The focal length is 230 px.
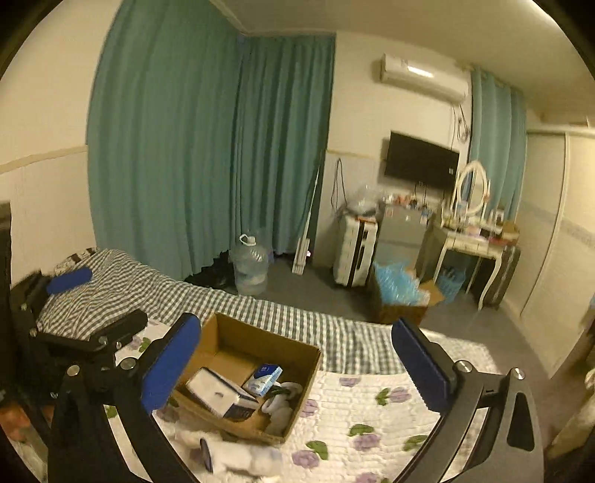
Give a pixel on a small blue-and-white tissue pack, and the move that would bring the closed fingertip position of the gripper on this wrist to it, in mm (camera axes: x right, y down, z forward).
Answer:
[264,379], offset (-60, 203, 240)

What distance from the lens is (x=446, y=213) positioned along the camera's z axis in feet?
5.748

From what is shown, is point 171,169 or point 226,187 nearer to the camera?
point 171,169

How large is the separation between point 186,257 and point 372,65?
236.2cm

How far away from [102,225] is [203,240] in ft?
3.524

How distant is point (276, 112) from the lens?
1.873m

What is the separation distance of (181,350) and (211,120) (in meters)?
1.950

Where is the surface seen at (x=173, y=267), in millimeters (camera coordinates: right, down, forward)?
(-899, 132, 1486)

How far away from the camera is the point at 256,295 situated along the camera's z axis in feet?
5.918

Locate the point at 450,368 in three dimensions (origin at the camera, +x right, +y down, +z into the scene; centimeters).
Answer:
(5.6, 4.4, 6.2)

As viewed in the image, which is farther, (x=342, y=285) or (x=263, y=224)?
(x=263, y=224)

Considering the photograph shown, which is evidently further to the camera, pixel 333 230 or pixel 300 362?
pixel 333 230

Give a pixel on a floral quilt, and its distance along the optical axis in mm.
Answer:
(372, 416), 337 mm

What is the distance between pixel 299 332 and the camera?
544 millimetres

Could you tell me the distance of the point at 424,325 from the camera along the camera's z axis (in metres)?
1.528

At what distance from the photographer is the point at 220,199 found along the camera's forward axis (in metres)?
2.018

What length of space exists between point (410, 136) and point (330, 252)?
1351mm

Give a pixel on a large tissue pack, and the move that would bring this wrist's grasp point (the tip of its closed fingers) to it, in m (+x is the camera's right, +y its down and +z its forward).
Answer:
(219, 396), offset (-0.112, 0.174, 0.135)

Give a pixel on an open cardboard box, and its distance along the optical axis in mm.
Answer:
(297, 357), 397 mm

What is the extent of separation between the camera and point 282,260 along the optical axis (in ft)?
7.830

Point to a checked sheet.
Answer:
(260, 308)

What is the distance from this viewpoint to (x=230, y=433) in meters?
0.300
